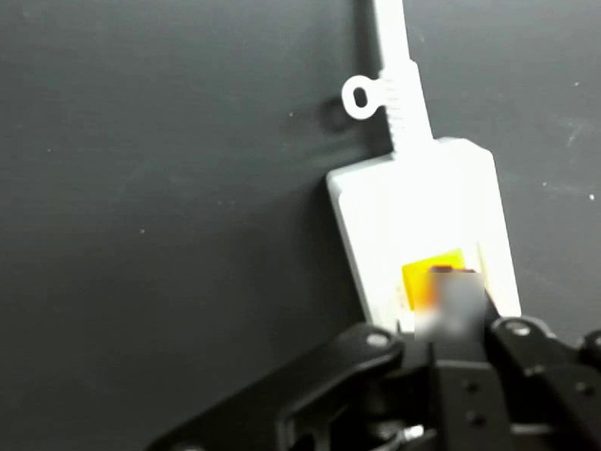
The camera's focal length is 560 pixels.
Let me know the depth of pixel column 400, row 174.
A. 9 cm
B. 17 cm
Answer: B
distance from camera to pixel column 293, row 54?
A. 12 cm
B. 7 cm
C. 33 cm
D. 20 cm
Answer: D
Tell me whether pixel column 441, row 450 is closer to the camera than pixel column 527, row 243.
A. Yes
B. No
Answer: A
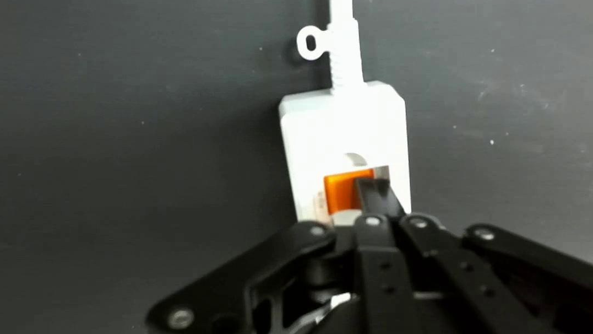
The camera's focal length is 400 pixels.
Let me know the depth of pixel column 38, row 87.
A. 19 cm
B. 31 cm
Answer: A
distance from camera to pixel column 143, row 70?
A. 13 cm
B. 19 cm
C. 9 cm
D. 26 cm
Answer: B
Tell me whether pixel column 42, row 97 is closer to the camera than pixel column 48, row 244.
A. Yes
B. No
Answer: A
